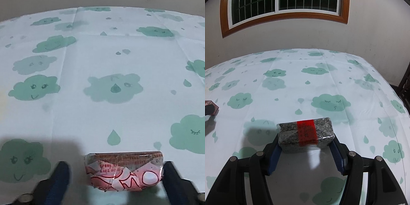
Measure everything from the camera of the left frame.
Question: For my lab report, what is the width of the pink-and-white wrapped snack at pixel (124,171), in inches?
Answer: 1.0in.

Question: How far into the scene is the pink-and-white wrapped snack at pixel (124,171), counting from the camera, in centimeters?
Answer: 10.3cm.

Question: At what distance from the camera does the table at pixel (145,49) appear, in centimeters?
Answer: 23.8cm.

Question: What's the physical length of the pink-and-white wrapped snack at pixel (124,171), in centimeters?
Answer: 4.9cm.

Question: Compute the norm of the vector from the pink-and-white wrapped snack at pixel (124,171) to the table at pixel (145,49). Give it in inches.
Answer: 7.8in.

